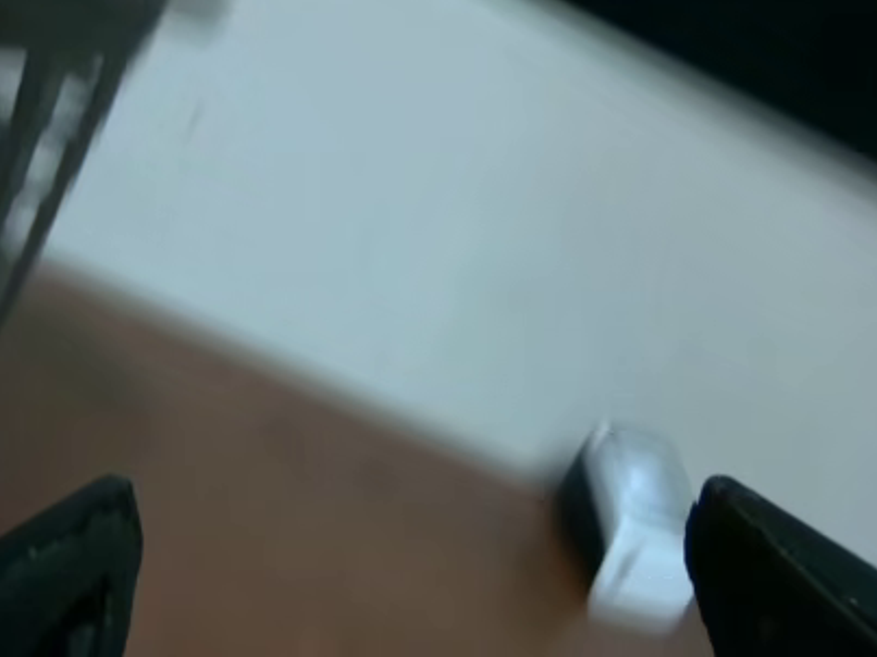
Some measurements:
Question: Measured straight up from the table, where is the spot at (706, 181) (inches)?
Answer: 13.1 inches

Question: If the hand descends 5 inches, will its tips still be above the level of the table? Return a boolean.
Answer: True

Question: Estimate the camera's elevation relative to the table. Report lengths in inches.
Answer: 11.7 inches

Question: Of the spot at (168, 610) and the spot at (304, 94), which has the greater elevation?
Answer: The spot at (304, 94)

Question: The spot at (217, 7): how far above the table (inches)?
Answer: 11.1 inches

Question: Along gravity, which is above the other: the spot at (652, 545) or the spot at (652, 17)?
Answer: The spot at (652, 17)

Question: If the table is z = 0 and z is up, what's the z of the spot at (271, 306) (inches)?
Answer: 2.6 inches

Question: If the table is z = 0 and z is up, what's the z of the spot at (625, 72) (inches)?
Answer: 15.0 inches

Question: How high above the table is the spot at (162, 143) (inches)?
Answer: 6.2 inches

